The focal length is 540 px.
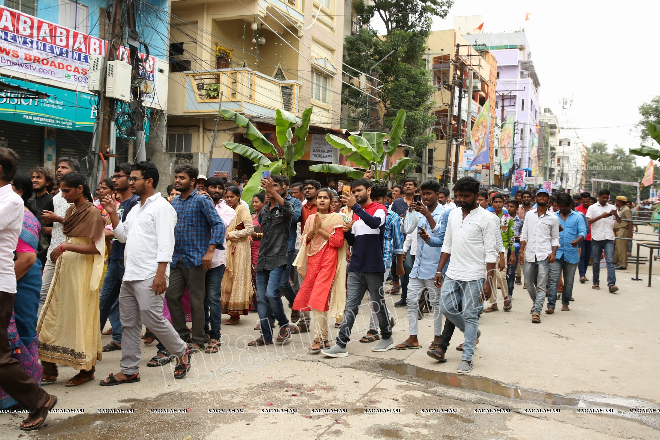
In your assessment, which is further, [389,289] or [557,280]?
[389,289]

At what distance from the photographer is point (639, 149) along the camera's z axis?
748 cm

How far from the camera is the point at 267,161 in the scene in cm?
1248

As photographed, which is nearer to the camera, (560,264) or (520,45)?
(560,264)

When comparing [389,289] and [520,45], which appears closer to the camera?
[389,289]

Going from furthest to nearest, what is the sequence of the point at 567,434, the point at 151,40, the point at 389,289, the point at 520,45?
1. the point at 520,45
2. the point at 151,40
3. the point at 389,289
4. the point at 567,434

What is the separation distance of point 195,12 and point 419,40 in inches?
439

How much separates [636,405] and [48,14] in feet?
47.0

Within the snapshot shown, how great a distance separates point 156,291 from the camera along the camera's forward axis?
4.74 metres

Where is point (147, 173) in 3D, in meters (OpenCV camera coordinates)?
(-1.67, -0.42, 4.96)

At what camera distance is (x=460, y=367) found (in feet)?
18.2

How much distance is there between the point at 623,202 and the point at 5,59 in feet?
51.0

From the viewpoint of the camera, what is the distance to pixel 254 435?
12.5 ft

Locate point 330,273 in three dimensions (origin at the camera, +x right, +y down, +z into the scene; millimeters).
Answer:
(4, 593, 6071)

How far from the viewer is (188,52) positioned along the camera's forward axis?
17326 mm

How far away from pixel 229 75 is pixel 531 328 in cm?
1245

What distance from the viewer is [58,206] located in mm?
6178

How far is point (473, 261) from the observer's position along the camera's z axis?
5.62m

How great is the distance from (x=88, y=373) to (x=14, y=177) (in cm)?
184

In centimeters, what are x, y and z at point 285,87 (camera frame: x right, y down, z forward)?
(-158, -466, 1910)

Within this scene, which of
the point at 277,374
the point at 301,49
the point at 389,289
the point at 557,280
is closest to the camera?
the point at 277,374

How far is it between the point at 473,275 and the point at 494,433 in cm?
191

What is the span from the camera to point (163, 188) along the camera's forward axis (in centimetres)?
1769
